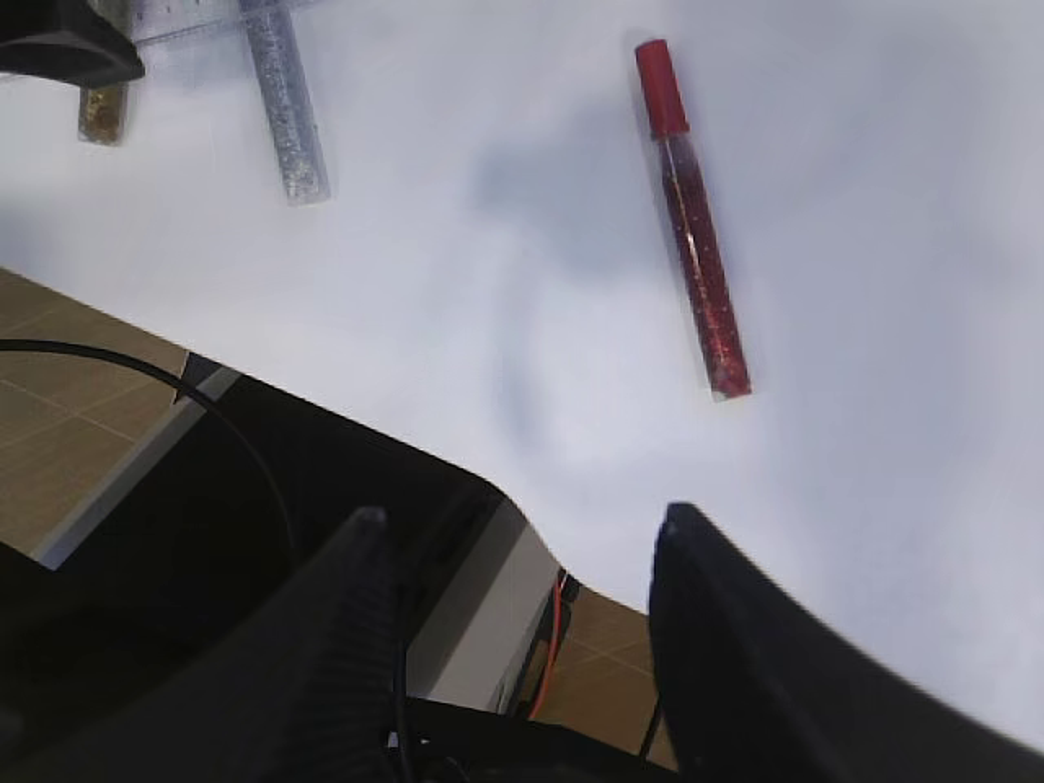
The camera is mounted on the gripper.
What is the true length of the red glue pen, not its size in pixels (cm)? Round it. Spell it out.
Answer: Thirteen centimetres.
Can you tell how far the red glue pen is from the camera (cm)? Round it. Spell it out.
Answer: Twenty-nine centimetres.
